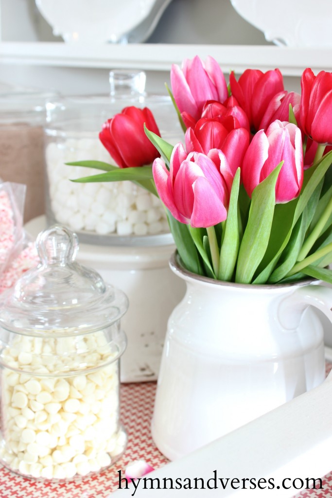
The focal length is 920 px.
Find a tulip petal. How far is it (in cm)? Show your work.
Position in the image: (305, 96)
Edges: (305, 133), (308, 67)
Span in the image = sqrt((308 - 305)**2 + (133 - 67)**2) = 66 px
Actual span ~ 5.0 cm
Depth = focal length * actual span / span in the image = 920 * 5.0 / 66 = 69.7 cm
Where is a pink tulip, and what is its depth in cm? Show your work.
Position in the image: (192, 187)
Edges: (160, 159), (219, 222)
Span in the image = sqrt((219 - 160)**2 + (222 - 159)**2) = 86 px
Actual span ~ 6.2 cm
Depth = focal length * actual span / span in the image = 920 * 6.2 / 86 = 66.3 cm
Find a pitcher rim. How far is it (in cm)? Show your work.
Position in the image: (223, 283)
Edges: (170, 268), (317, 280)
Span in the image = sqrt((317 - 170)**2 + (280 - 268)**2) = 147 px
Actual span ~ 11.9 cm
Depth = focal length * actual span / span in the image = 920 * 11.9 / 147 = 74.5 cm
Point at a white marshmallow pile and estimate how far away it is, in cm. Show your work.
Position in the image: (98, 196)
Edges: (45, 158), (164, 232)
Span in the image = sqrt((164 - 45)**2 + (232 - 158)**2) = 140 px
Actual span ~ 14.0 cm
Depth = focal length * actual span / span in the image = 920 * 14.0 / 140 = 92.0 cm
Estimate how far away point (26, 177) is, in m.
1.117
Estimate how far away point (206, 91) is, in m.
0.753
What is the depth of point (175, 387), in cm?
77.8
